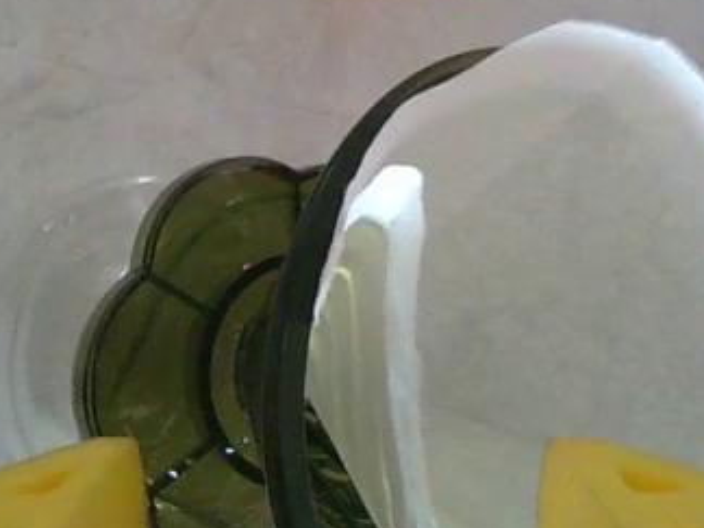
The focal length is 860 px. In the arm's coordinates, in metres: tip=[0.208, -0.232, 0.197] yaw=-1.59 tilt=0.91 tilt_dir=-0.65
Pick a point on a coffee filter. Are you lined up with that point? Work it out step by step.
Coffee filter: pixel (587, 268)
Going straight down, the gripper lands at: (296, 477)
Gap right in the picture ≈ 0.067 m
Gap up in the picture ≈ 0.029 m
Picture right, in the arm's axes = (cos(yaw), sin(yaw)) = (cos(-1.59), sin(-1.59)) = (-0.019, -1.000)
Picture up, in the arm's axes = (-sin(yaw), cos(yaw)) = (1.000, -0.019)
Move = gap right · picture right + gap up · picture up = 0.067 · (-0.019, -1.000) + 0.029 · (1.000, -0.019) = (0.028, -0.068) m
Goal = tip + move = (0.208, -0.232) + (0.028, -0.068) = (0.236, -0.300) m
Distance to move = √(0.028² + (-0.068)²) = 0.074 m
Lined up (within 0.02 m)? 0.074 ≥ 0.02, so no
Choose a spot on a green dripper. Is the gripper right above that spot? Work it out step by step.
Green dripper: pixel (174, 376)
Going straight down, the gripper lands at: (296, 477)
Gap right in the picture ≈ 0.020 m, ignoring height (the point only appears left of the landing spot because of the viewpoint)
Gap up in the picture ≈ 0.010 m
Picture right, in the arm's axes = (cos(yaw), sin(yaw)) = (cos(-1.59), sin(-1.59)) = (-0.019, -1.000)
Picture up, in the arm's axes = (-sin(yaw), cos(yaw)) = (1.000, -0.019)
Move = gap right · picture right + gap up · picture up = 0.020 · (-0.019, -1.000) + 0.010 · (1.000, -0.019) = (0.010, -0.020) m
Goal = tip + move = (0.208, -0.232) + (0.010, -0.020) = (0.218, -0.252) m
Distance to move = √(0.010² + (-0.020)²) = 0.022 m
Lined up (within 0.02 m)? 0.022 ≥ 0.02, so no
